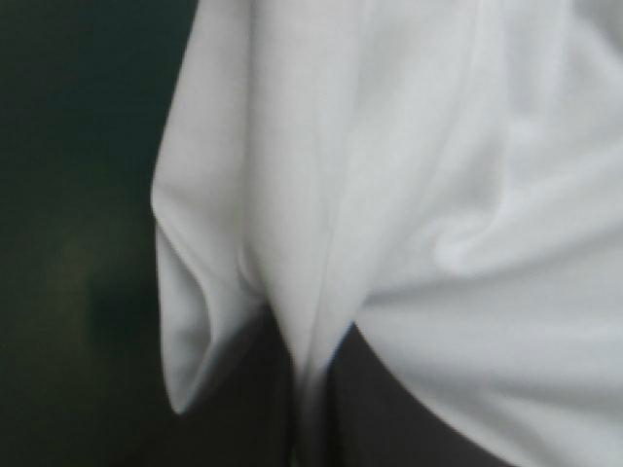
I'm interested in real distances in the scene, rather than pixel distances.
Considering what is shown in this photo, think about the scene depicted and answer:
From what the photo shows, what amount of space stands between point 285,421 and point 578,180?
0.298ft

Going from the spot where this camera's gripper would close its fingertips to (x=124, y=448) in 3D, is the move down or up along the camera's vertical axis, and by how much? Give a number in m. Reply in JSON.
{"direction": "down", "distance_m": 0.026}

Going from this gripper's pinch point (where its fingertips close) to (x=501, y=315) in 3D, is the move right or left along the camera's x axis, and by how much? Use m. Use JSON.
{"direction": "right", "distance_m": 0.045}

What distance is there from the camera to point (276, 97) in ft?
0.330

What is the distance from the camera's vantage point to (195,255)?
4.12 inches

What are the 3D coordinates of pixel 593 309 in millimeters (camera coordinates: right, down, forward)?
(70, 25, 119)

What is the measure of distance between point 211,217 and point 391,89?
0.049m

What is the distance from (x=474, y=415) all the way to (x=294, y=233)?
66mm

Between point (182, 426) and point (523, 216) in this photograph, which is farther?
point (523, 216)

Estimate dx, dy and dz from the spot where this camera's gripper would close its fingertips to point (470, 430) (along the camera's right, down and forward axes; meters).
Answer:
(0.039, 0.024, 0.002)

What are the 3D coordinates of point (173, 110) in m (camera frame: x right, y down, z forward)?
(-0.029, -0.021, 0.104)

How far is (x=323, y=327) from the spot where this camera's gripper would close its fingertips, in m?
0.020

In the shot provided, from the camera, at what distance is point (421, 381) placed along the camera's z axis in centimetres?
11.7

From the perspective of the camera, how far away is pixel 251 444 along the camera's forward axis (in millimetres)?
63

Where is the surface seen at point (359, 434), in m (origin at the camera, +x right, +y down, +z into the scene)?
(0.007, 0.030, 0.065)

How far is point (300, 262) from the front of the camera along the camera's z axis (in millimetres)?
102

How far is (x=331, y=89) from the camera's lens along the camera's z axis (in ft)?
0.339

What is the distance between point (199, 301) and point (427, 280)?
52 mm

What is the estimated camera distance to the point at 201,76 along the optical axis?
0.339ft

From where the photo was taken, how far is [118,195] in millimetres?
107

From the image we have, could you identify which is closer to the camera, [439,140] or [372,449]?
[372,449]

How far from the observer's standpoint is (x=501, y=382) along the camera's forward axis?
0.118m

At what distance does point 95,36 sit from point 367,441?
9.3 cm
